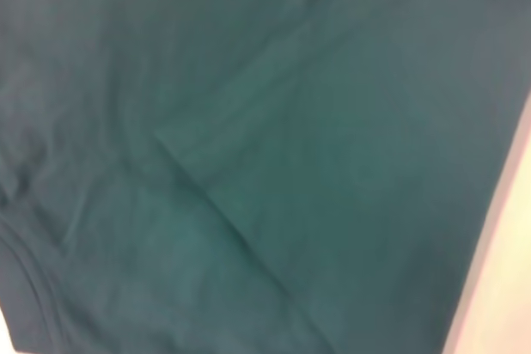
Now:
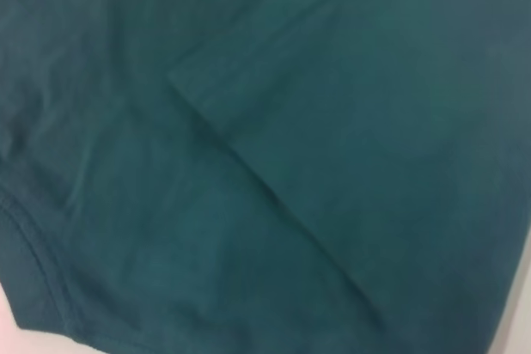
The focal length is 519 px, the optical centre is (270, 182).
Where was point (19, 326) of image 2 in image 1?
[15, 350]
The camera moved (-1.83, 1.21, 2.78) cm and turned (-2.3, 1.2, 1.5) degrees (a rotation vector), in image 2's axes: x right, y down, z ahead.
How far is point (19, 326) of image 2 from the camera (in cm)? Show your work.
In image 1: (15, 350)
Lens distortion: small
Without the rotation = (15, 350) rotated by (2.3, -1.2, -1.5) degrees = (9, 336)
Shift in x = 9 - 19 = -10 px
Pixels from centre = 9 - 270 = -261 px
Depth = (focal length × move right - pixels from centre × move ahead) / shift = (519 × (-1.83) - (-261) × 2.78) / (-10) = (-949.77 - (-725.58)) / (-10) = -224.19 / (-10) = 22.4 cm
